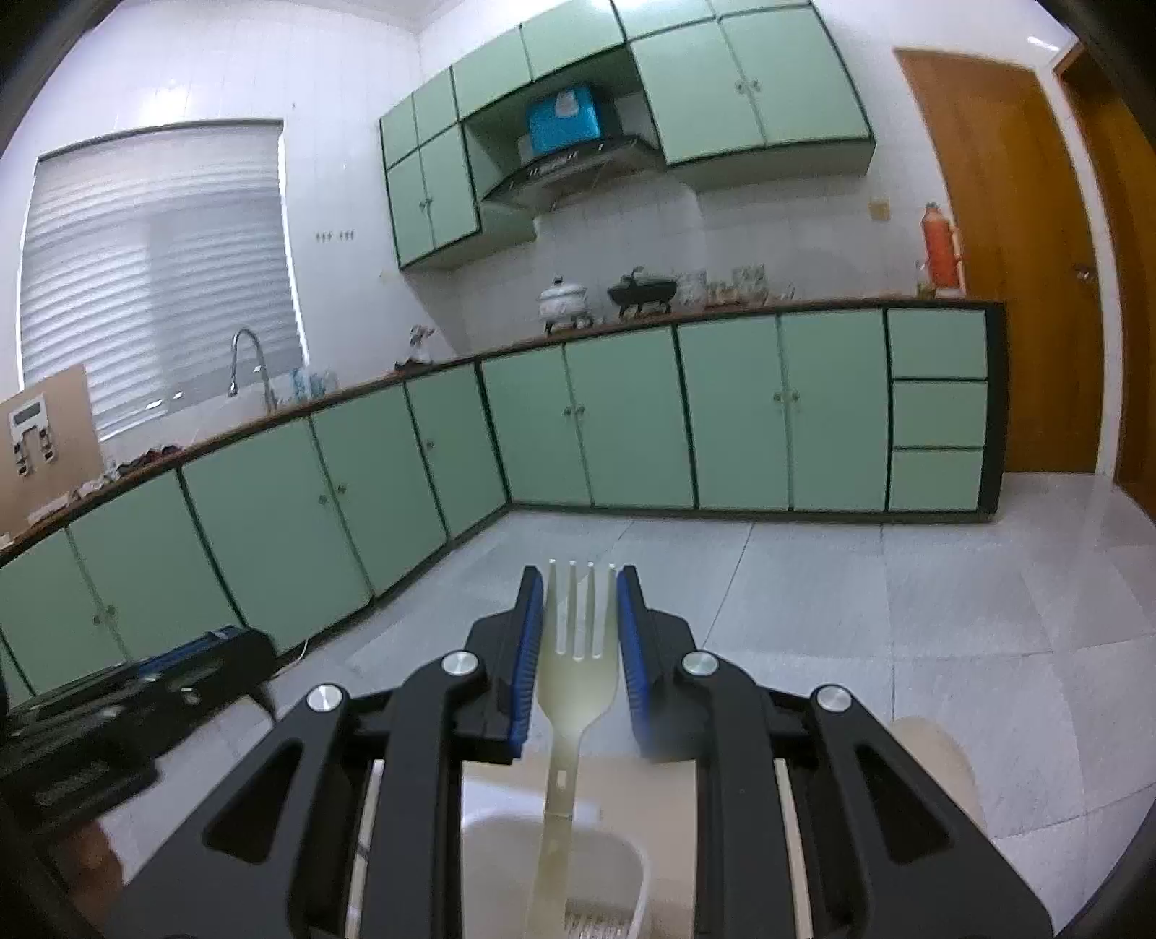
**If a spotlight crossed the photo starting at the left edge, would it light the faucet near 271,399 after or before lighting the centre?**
before

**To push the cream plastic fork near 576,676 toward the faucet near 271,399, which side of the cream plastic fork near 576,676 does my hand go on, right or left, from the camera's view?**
right

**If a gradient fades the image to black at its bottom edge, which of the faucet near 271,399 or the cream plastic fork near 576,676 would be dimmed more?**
the cream plastic fork

